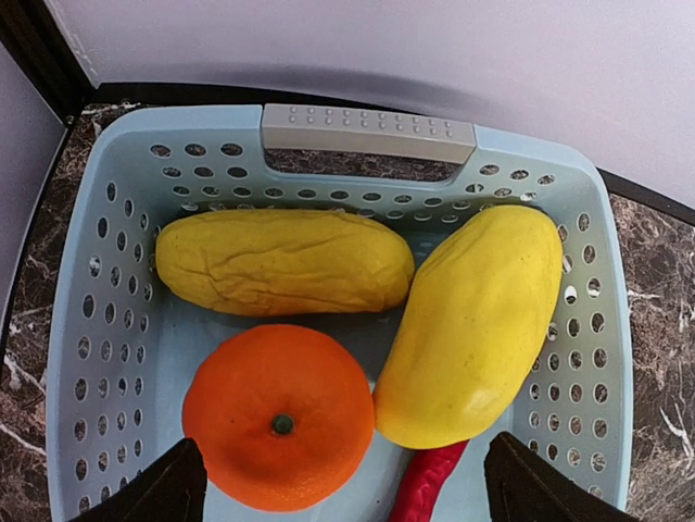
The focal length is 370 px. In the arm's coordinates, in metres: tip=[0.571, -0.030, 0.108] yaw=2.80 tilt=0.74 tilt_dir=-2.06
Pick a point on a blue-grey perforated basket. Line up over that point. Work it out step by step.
Blue-grey perforated basket: pixel (128, 345)
Where the gripper would land: (338, 446)
Offset right in the image ≈ -0.087 m
Offset up in the image ≈ 0.034 m
Image right, in the arm's axes = (cos(yaw), sin(yaw)) = (cos(2.80), sin(2.80)) = (-0.942, 0.335)
Image up, in the arm's axes = (-sin(yaw), cos(yaw)) = (-0.335, -0.942)
Move = offset right × image right + offset up × image up = -0.087 × (-0.942, 0.335) + 0.034 × (-0.335, -0.942) = (0.071, -0.061) m
Goal = tip + move = (0.571, -0.030) + (0.071, -0.061) = (0.642, -0.091) m
Distance to move = √(0.071² + (-0.061)²) = 0.094 m
Lined up before moving (within 0.02 m)? 0.094 ≥ 0.02, so no
